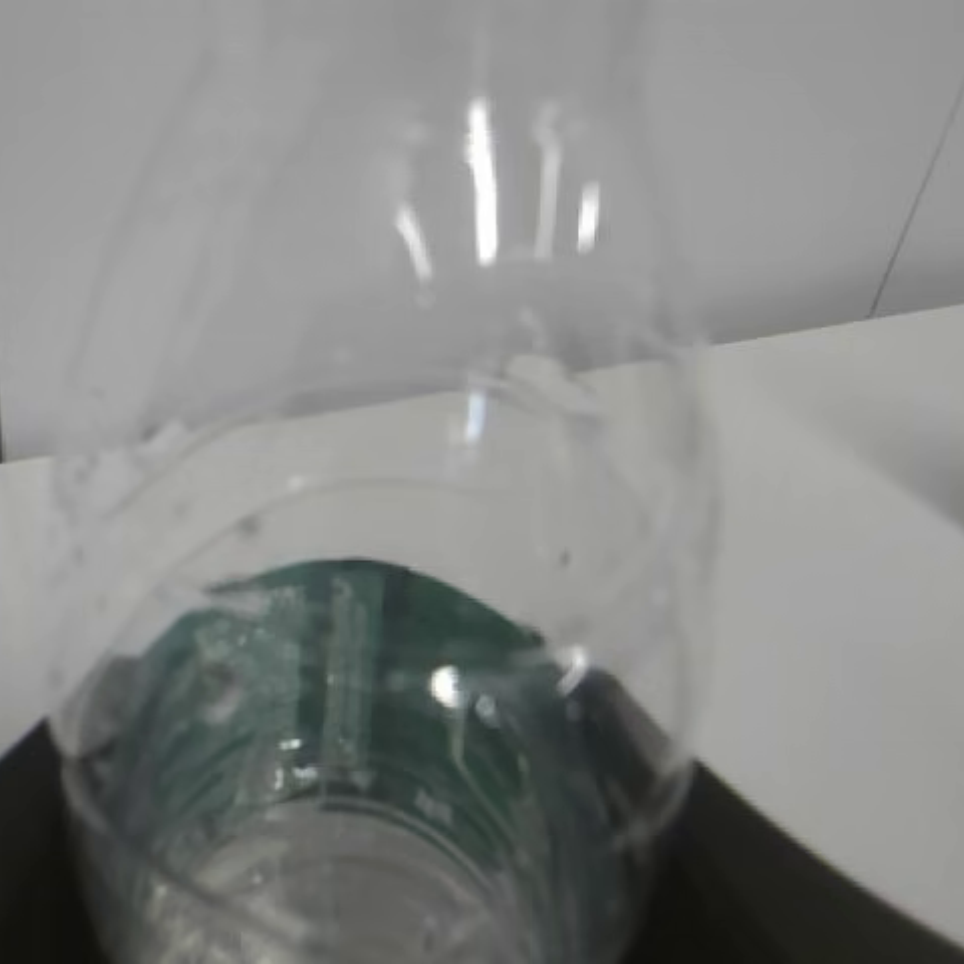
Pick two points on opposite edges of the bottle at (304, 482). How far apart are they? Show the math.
Actual span ≈ 20.2 cm
Edge pixels: (53, 482), (711, 482)
Apparent span = 711 - 53 = 658 px
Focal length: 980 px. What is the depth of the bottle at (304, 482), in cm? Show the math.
Distance = focal length * actual span / apparent span = 980 * 20.2 / 658 = 30.1 cm
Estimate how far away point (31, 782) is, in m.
0.088
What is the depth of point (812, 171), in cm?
39.9
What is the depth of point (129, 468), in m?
0.292
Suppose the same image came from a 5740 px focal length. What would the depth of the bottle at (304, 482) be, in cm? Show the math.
Distance = focal length * actual span / apparent span = 5740 * 20.2 / 658 = 176.2 cm
